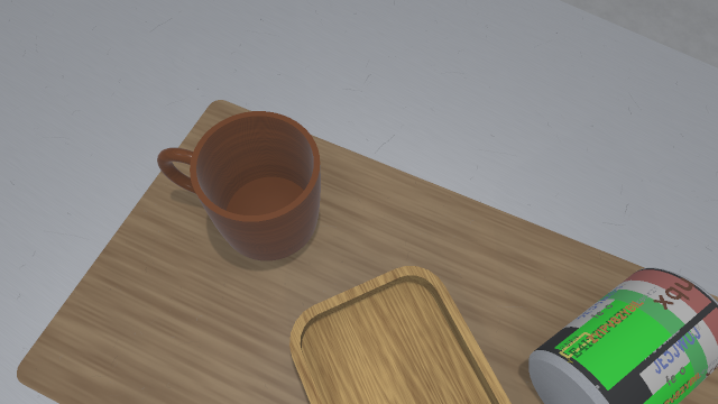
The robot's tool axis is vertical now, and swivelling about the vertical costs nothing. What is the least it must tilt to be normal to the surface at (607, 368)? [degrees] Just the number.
13

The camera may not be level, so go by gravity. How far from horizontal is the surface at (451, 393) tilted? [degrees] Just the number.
0

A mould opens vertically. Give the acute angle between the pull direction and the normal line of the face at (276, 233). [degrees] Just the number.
89

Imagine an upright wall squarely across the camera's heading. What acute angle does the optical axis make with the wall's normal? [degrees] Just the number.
63

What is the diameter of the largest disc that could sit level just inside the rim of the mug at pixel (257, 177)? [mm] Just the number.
77

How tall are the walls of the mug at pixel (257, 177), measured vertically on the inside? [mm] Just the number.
79

